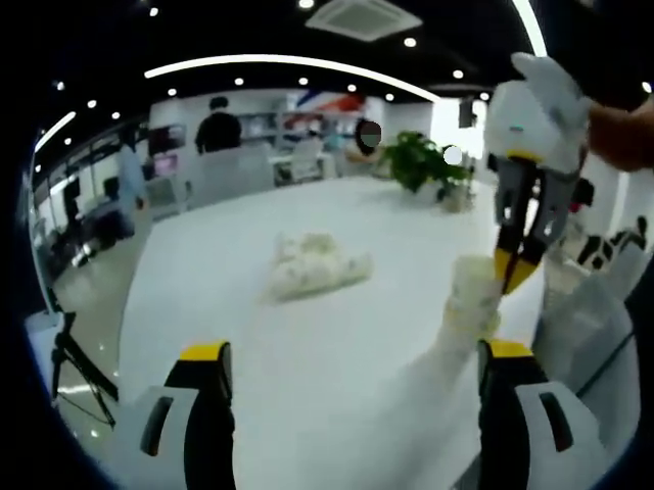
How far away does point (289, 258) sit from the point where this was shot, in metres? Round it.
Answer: 0.38 metres.
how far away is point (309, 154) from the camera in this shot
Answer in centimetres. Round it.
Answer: 279 centimetres.
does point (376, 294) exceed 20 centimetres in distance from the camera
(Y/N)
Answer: Y.
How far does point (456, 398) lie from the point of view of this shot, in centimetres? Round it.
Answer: 20 centimetres.
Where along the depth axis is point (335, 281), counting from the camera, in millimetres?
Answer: 377 millimetres.
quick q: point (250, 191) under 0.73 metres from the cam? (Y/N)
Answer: N.
